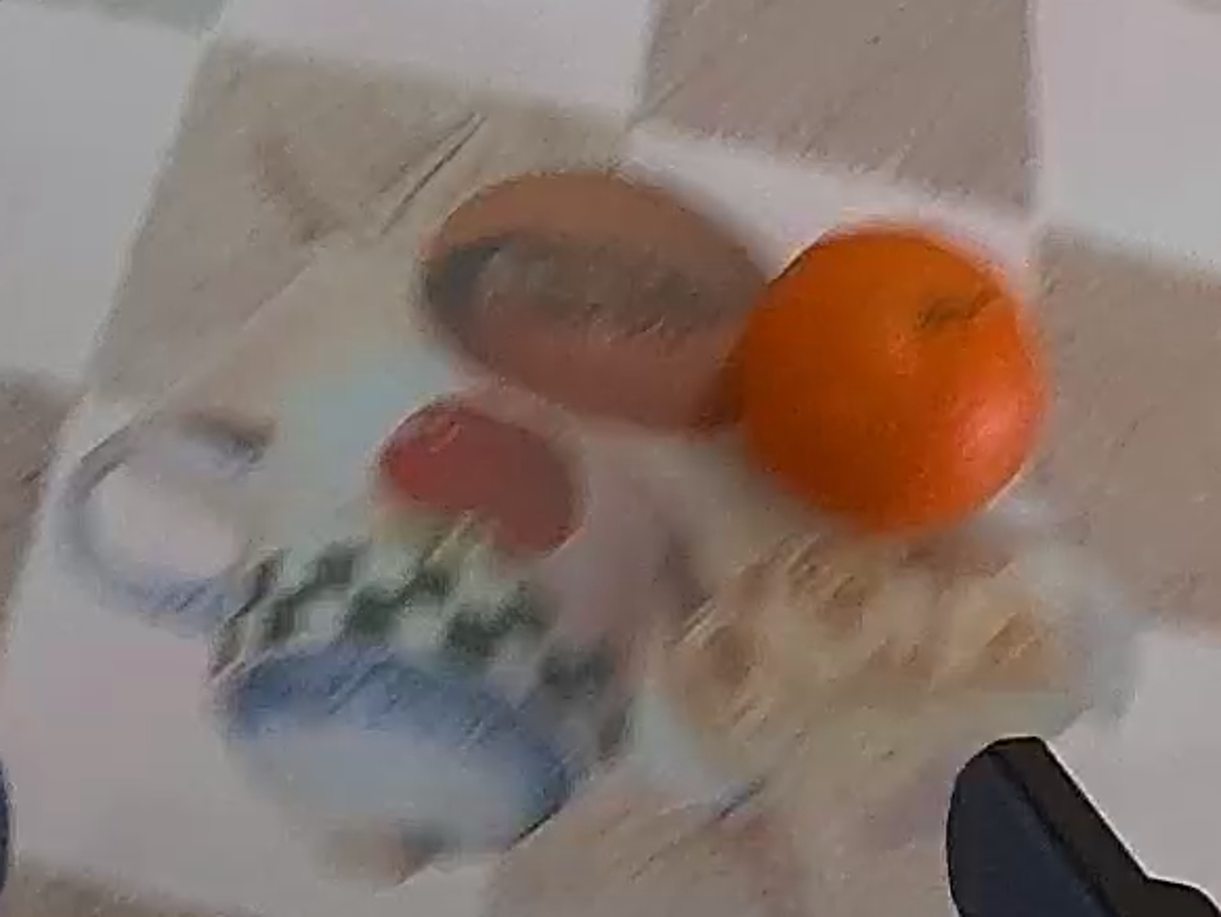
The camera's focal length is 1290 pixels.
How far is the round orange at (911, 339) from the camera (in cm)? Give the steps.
Actual size ≈ 3.7 cm
Edges: (826, 510), (959, 245)
Apparent size = √((959 - 826)² + (510 - 245)²) = 297 px
Depth = focal length × actual size / apparent size = 1290 × 3.7 / 297 = 16.1 cm
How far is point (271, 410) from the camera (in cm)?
17.2
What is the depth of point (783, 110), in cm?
19.6
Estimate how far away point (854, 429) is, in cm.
15.0
